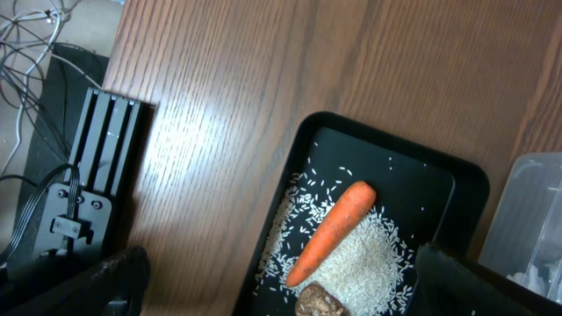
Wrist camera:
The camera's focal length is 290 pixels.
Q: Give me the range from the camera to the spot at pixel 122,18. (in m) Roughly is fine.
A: The depth is 0.30 m.
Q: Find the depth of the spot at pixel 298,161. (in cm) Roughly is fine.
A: I'd estimate 30 cm.
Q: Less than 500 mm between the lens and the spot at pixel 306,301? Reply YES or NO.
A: YES
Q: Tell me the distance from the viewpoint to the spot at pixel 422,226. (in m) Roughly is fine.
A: It's 0.30 m away.
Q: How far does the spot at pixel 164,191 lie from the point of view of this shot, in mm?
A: Close to 312 mm.
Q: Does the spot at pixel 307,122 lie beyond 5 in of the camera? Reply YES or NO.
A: YES
